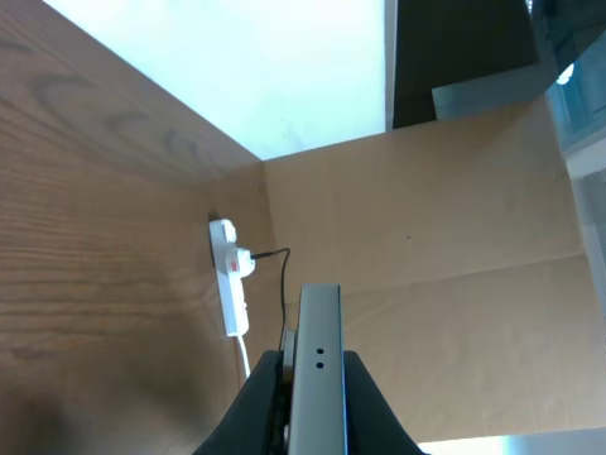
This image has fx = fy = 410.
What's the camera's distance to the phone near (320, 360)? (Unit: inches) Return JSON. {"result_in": 3.2}
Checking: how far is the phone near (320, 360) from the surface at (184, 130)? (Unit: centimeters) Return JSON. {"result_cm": 69.8}
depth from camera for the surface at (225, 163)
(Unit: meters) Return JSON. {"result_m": 0.888}
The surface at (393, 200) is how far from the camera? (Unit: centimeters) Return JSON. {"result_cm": 107.4}
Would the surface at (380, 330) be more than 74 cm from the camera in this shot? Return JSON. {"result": true}
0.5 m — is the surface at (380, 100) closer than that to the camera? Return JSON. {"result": false}
